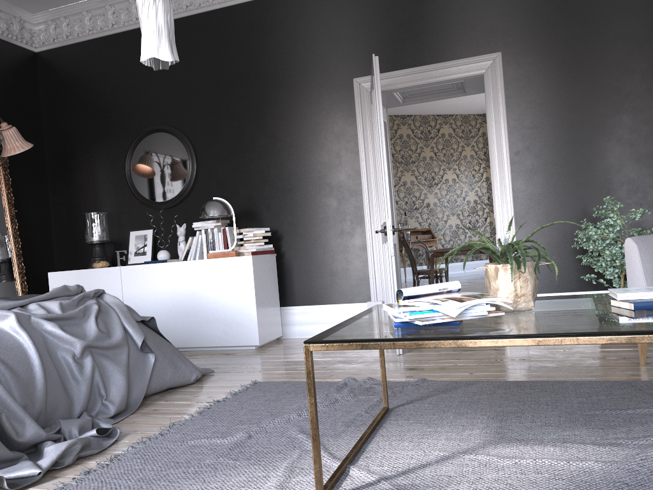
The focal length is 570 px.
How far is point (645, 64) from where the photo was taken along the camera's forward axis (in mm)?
4762

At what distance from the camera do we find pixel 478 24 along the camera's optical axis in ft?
17.0

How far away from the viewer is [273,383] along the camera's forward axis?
12.6 feet

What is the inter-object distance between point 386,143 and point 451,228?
7.87m

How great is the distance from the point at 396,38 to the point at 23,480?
4714 mm

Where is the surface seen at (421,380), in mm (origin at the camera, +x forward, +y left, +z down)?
(3490, -585, 767)

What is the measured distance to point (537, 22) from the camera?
16.5ft

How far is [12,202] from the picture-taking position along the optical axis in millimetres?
6180

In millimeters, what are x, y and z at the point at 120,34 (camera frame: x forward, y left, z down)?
(6388, 2324, -2509)

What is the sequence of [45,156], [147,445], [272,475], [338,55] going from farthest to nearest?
[45,156], [338,55], [147,445], [272,475]

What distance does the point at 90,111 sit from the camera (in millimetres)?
6556

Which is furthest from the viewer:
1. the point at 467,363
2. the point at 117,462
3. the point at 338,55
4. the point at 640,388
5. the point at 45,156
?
the point at 45,156

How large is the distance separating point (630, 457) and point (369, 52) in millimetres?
4425

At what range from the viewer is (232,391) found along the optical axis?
371 centimetres

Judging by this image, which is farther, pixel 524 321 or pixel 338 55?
pixel 338 55

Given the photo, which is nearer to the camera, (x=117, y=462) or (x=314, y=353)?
(x=117, y=462)

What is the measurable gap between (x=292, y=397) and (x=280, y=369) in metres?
0.89

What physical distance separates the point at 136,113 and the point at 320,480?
545 centimetres

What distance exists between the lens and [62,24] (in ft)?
21.4

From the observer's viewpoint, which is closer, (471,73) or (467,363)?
(467,363)

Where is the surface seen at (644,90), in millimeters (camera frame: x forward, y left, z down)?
(4774, -2684, -1396)

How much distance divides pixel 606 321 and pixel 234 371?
3094 mm

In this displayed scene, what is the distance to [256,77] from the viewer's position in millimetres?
5888
